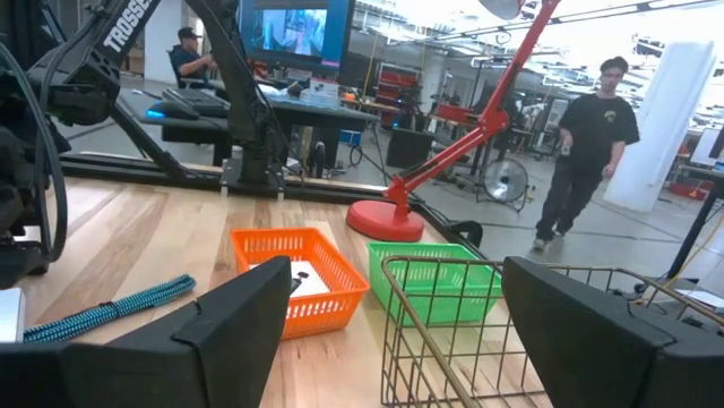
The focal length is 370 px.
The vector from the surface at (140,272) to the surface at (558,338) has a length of 18 in.
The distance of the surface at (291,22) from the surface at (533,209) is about 153 in.
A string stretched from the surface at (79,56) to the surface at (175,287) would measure 10 in.
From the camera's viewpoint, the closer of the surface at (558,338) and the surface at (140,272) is the surface at (558,338).
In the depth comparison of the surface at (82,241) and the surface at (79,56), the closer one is the surface at (79,56).
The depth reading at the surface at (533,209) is 167 in.
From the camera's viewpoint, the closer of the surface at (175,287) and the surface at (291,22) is the surface at (175,287).
